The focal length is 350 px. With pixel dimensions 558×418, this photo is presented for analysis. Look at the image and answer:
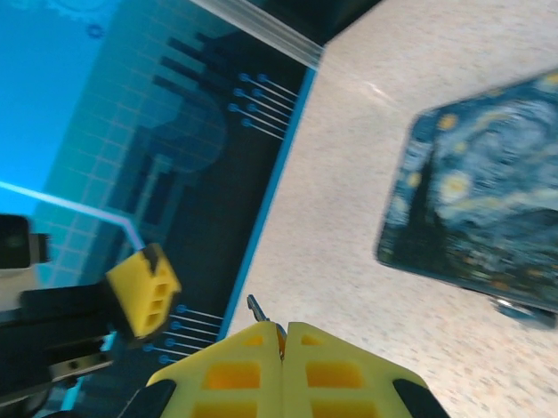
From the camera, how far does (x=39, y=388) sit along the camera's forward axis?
0.645ft

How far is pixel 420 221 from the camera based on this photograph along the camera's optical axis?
24.4 centimetres

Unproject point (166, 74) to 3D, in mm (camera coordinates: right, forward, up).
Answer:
(-229, 708, 275)

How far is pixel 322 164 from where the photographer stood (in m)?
0.575

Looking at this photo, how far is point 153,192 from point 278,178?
266mm

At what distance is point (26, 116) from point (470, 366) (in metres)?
0.751

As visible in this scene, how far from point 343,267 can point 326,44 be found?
0.556 meters

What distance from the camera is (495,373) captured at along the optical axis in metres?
0.236

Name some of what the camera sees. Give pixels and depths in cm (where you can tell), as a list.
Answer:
- box (481, 208): 20.4 cm
- key (257, 308)
- blurred padlock (524, 310)

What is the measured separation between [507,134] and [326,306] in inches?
11.53

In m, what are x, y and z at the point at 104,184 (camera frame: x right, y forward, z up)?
(-0.338, 0.671, 0.047)

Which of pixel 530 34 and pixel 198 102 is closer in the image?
pixel 530 34

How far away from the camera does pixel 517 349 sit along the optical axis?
22.9 cm

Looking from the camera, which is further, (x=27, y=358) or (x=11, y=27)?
(x=11, y=27)

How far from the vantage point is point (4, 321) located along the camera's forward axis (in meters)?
0.216

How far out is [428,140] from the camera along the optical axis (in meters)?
0.264

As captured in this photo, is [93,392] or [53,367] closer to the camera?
[53,367]

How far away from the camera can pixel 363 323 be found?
365 mm
